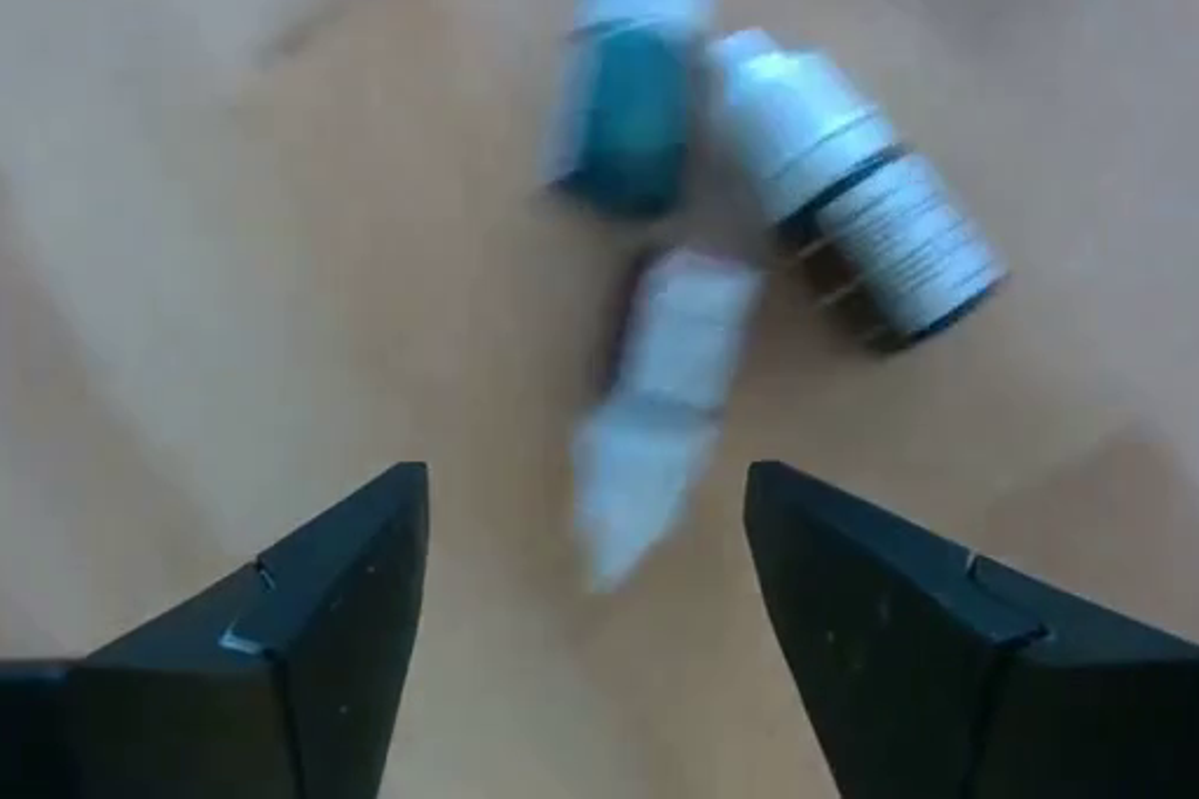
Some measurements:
Would a gripper nudging the dark food coloring bottle at column 902, row 268 straight to the image's vertical midline push it left or right?
=> Left.
Would nudging the camera rightward bring the dark food coloring bottle at column 902, row 268 closer to the middle of the view?
=> Yes.
